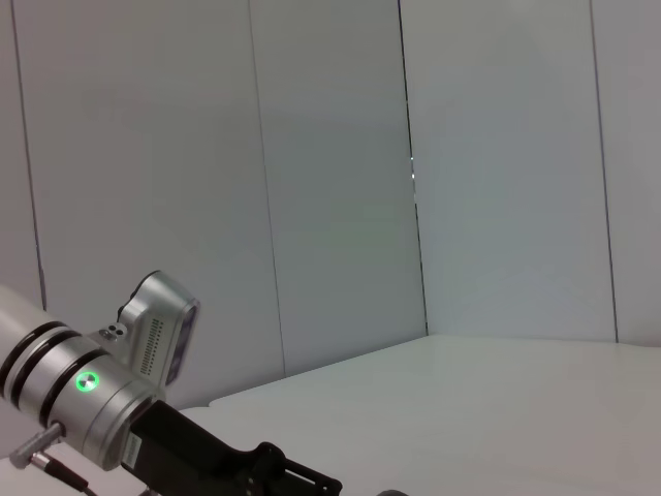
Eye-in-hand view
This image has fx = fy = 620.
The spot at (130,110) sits 922 mm from the camera.
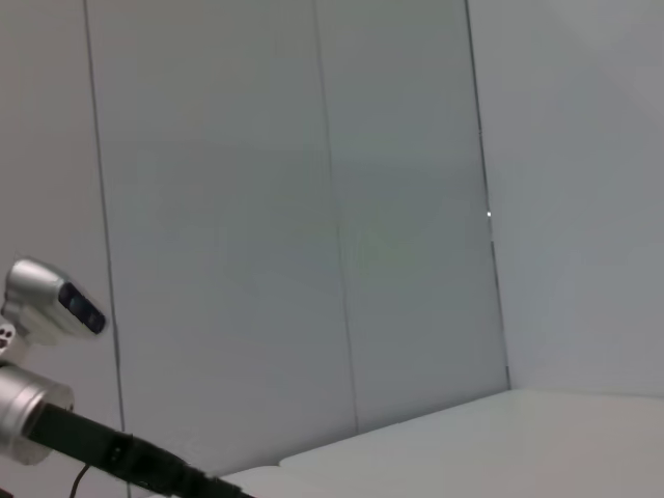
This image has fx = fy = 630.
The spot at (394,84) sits 1181 mm from the camera.
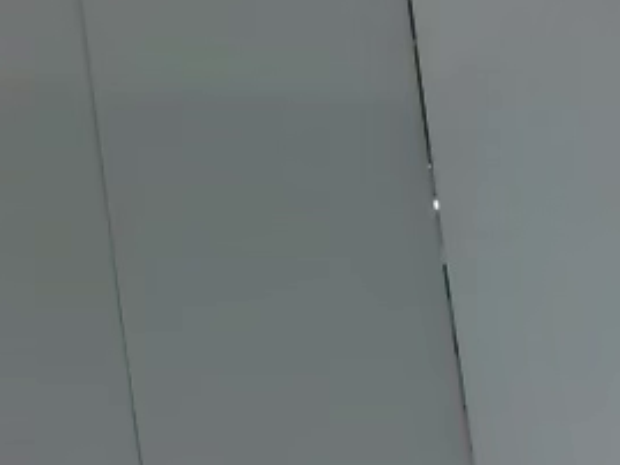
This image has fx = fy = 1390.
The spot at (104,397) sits 1058 mm from the camera.
